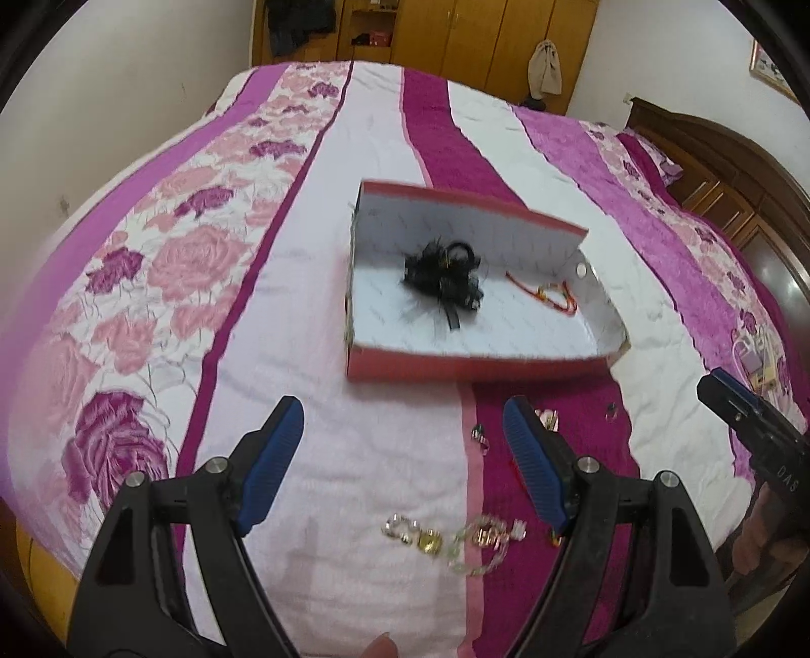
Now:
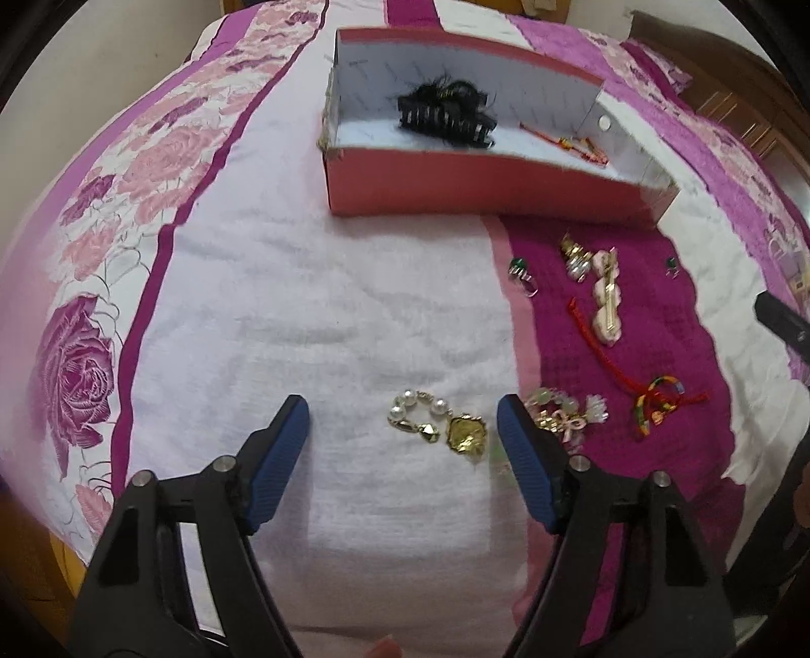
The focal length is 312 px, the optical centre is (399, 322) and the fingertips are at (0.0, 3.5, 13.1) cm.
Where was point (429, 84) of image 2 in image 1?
[433, 242]
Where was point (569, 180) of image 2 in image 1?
[529, 366]
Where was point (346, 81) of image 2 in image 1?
[364, 228]
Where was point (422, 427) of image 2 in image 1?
[402, 536]
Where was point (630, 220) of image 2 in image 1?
[582, 376]
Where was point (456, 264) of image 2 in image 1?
[434, 428]
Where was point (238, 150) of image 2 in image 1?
[266, 280]
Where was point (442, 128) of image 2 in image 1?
[438, 292]
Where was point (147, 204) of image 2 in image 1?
[182, 314]
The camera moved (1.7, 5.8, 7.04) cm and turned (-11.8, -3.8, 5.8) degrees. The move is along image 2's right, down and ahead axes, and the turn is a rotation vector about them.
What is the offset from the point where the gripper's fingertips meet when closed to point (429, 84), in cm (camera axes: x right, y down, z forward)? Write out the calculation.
Same point in image 1: (433, 242)
Lens distortion: too large to triangulate
Depth ≈ 19.3 cm
Right of the camera ≈ 2.4 cm
Down from the camera ≈ -18.9 cm
From the fingertips = (right, down, depth) − fingertips = (2.4, -18.9, 19.3) − (0.0, 3.5, 13.1) = (2.4, -22.4, 6.2) cm
Between the fingers? no
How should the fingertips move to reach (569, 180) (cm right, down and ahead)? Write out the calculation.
Same point in image 1: (529, 366)
Lens distortion: too large to triangulate
Depth ≈ 14.5 cm
Right of the camera ≈ 9.7 cm
Down from the camera ≈ -8.1 cm
From the fingertips = (right, down, depth) − fingertips = (9.7, -8.1, 14.5) − (0.0, 3.5, 13.1) = (9.7, -11.6, 1.4) cm
Between the fingers? no
